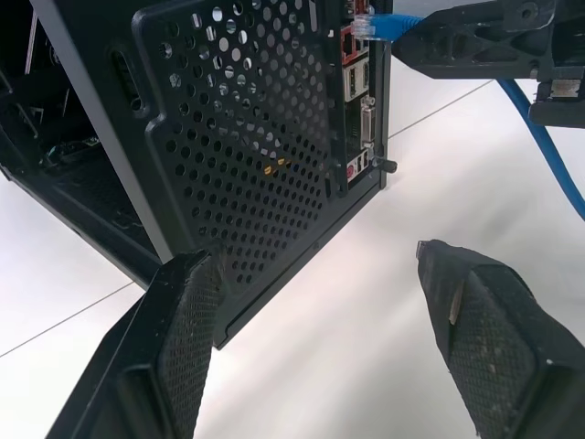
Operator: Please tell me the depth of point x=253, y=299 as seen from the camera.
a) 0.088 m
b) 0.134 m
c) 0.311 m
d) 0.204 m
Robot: d
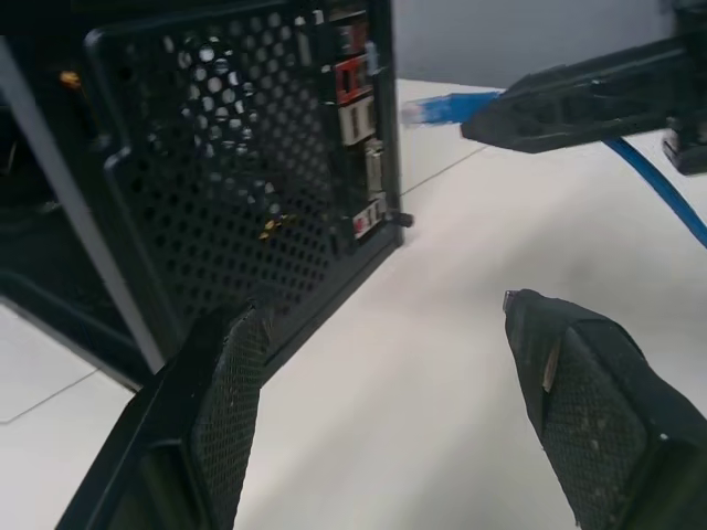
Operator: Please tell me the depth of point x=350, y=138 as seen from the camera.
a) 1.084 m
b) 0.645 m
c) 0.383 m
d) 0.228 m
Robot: d
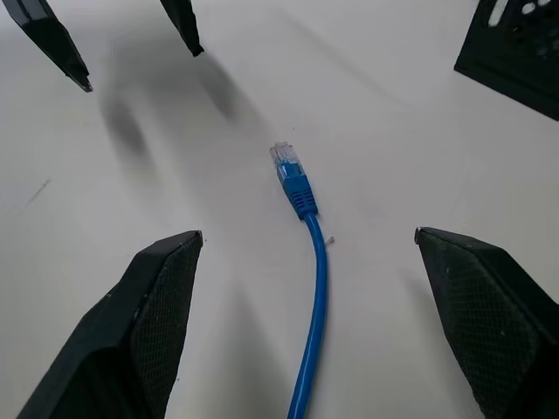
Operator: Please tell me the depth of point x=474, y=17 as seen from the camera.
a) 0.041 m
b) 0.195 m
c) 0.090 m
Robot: b
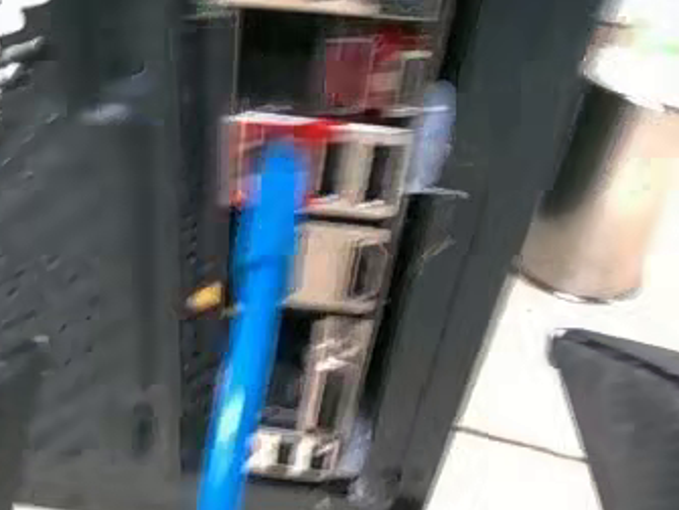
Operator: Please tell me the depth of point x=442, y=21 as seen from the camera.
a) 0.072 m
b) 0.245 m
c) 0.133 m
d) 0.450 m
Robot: c
